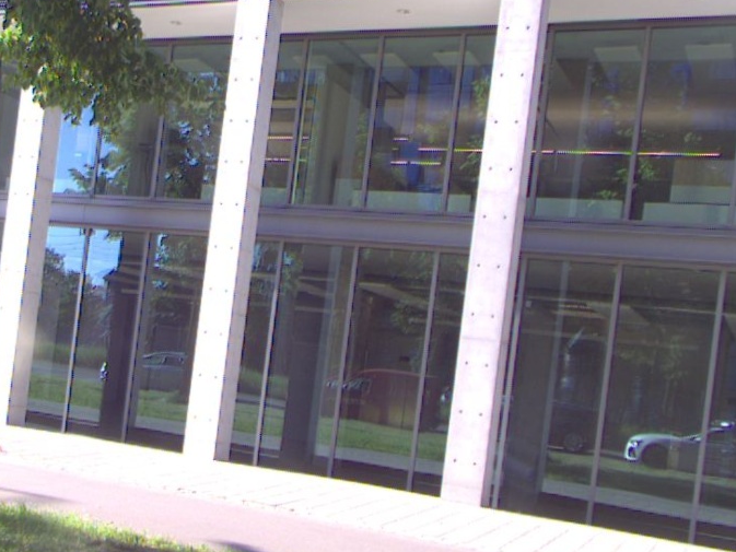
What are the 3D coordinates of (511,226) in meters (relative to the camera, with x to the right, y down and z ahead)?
(1.70, -0.57, 14.25)

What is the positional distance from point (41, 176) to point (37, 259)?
1.28m

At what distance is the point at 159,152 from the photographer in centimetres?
1830

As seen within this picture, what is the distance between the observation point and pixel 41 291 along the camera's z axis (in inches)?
671

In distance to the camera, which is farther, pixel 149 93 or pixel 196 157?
pixel 196 157

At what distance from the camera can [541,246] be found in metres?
15.9

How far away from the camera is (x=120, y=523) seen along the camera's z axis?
935 centimetres

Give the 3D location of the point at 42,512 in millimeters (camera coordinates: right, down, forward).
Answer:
(-2875, 2022, 9193)

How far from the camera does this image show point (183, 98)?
612cm

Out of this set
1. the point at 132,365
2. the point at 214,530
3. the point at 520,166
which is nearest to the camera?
the point at 214,530

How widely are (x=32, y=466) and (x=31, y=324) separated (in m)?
4.89

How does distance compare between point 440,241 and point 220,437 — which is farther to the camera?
point 440,241

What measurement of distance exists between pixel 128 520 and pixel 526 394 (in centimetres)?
910

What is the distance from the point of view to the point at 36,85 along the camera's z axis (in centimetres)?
646

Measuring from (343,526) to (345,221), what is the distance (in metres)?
6.84

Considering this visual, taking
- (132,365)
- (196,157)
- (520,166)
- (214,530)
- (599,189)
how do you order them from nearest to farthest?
(214,530), (520,166), (132,365), (599,189), (196,157)

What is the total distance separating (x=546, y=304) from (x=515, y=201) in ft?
12.0

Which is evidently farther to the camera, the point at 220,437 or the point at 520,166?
the point at 220,437

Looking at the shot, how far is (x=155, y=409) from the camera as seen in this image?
2907 cm

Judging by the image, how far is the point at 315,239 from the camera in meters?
17.3

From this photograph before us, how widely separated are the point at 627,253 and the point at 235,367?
5.47 m

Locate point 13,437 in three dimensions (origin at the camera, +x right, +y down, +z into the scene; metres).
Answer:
(-5.11, 2.25, 15.00)

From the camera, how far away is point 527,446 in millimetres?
17380
